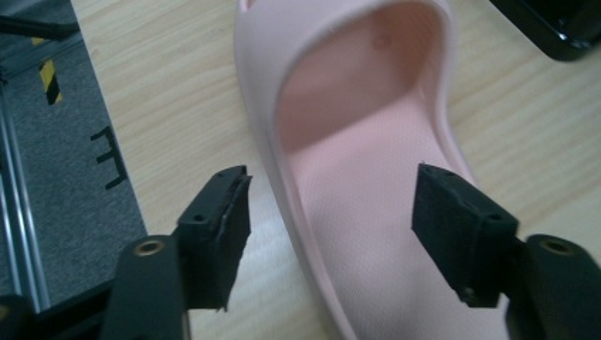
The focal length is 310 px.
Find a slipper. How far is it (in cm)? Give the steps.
Position in the image: (345, 60)
Edges: (273, 186), (460, 153)
Size in pixels = sqrt((460 - 273)^2 + (186 - 153)^2) = 190 px
Physical size ≈ 10.5 cm
Depth = focal length * physical size / size in pixels = 310 * 10.5 / 190 = 17.1 cm
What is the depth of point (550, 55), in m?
0.178
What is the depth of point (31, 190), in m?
0.891
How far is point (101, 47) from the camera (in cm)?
22.9
